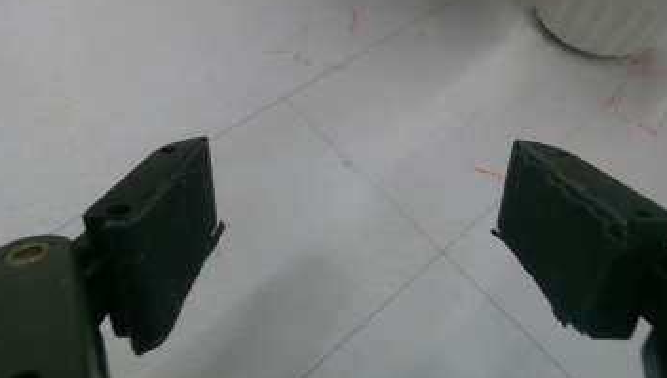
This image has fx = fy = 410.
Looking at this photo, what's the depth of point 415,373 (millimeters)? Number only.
126
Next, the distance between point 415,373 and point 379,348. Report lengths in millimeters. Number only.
13
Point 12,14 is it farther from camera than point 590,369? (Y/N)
Y
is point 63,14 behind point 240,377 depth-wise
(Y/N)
Y
